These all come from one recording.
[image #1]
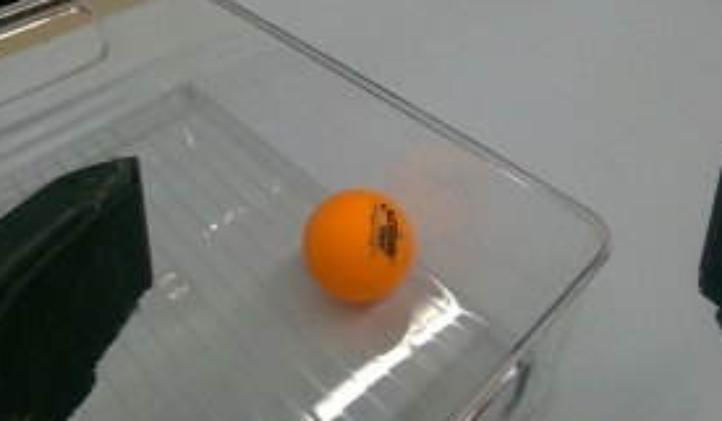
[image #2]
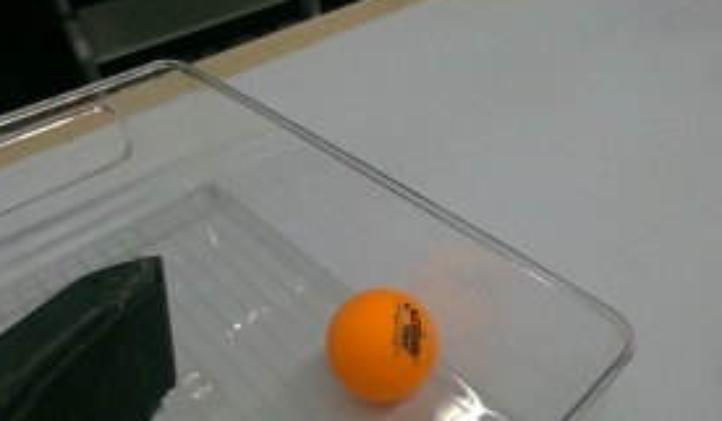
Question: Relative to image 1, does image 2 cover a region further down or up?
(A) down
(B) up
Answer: (B) up

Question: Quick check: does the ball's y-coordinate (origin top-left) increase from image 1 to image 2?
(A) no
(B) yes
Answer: (B) yes

